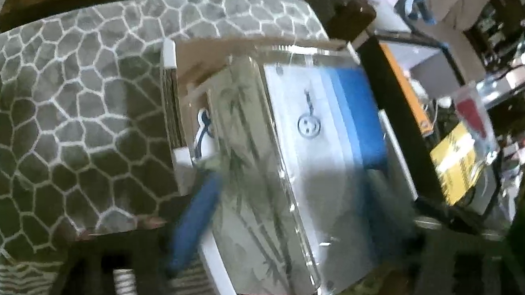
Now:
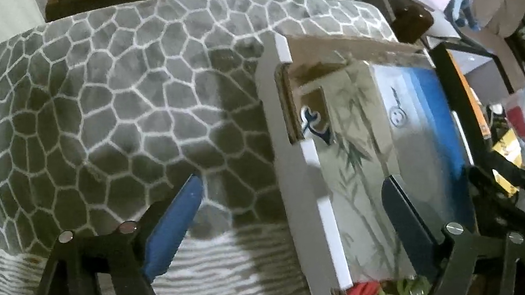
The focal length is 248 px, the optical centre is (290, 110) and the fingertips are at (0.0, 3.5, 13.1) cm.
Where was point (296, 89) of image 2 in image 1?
[191, 93]
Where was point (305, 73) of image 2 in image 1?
[200, 76]
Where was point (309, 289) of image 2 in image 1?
out of view
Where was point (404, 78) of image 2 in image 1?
[322, 79]
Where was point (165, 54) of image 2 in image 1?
[80, 65]
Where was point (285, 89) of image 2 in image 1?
[173, 95]
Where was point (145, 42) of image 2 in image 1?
[64, 54]
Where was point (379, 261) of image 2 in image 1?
[272, 276]
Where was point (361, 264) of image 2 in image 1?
[259, 278]
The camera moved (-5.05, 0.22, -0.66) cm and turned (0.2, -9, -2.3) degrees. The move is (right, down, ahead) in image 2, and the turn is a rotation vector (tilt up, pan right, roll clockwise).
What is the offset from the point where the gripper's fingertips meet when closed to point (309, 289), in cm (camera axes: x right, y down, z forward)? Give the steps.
In image 1: out of view, so can't triangulate
Depth ~ 15.3 cm
Right of the camera ~ 1.5 cm
Down from the camera ~ 13.8 cm
Offset = (right, down, depth) - fingertips = (1.5, 13.8, 15.3) - (0.0, 3.5, 13.1) = (1.5, 10.3, 2.2) cm
Is that point where the fingertips would close? no
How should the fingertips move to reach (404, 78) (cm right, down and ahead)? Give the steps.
In image 1: (322, 79)
Lens distortion: too large to triangulate
Depth ~ 20.4 cm
Right of the camera ~ 10.2 cm
Down from the camera ~ -2.8 cm
Offset = (right, down, depth) - fingertips = (10.2, -2.8, 20.4) - (0.0, 3.5, 13.1) = (10.2, -6.3, 7.3) cm
Is that point where the fingertips would close? no
